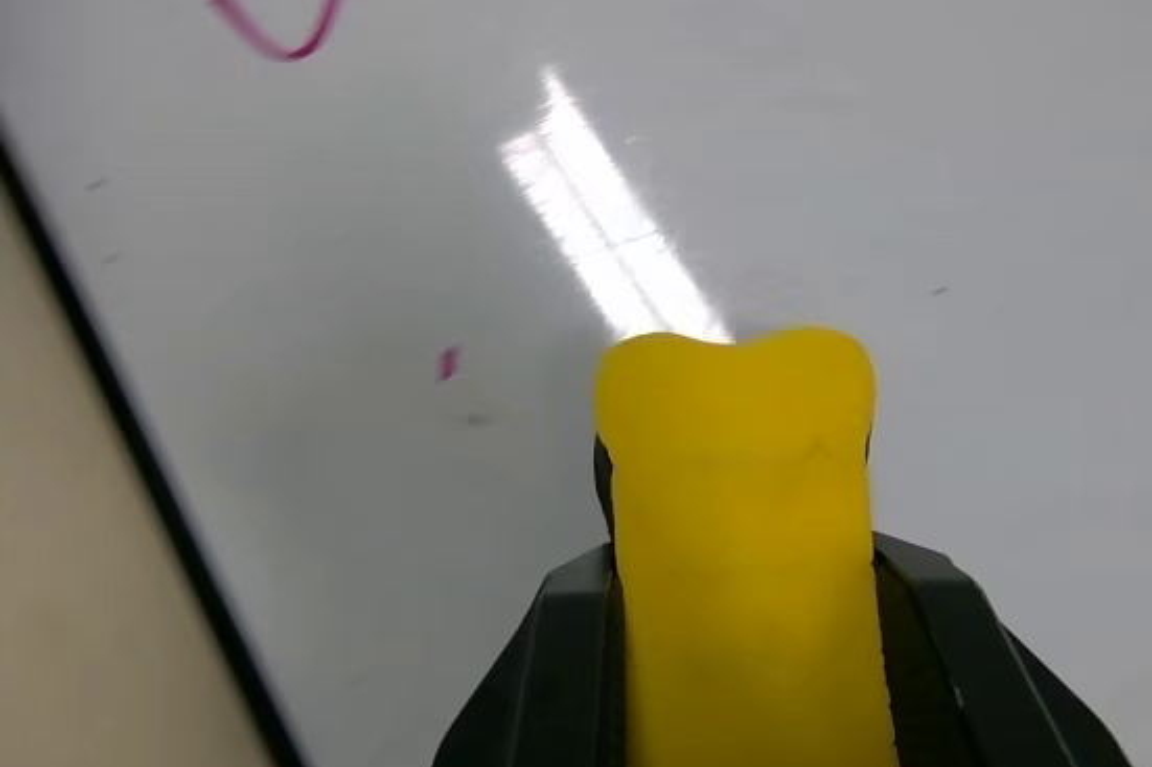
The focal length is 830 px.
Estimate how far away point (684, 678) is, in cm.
7.8
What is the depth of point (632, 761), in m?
0.076
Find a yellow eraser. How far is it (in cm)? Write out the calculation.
Location: (749, 625)
Edge pixels: (628, 651), (878, 634)
Size in pixels = √((878 - 628)² + (651 - 634)²) = 251 px
Physical size ≈ 2.4 cm
Distance from the camera = focal length × physical size / size in pixels = 830 × 2.4 / 251 = 7.9 cm
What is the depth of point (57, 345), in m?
0.122
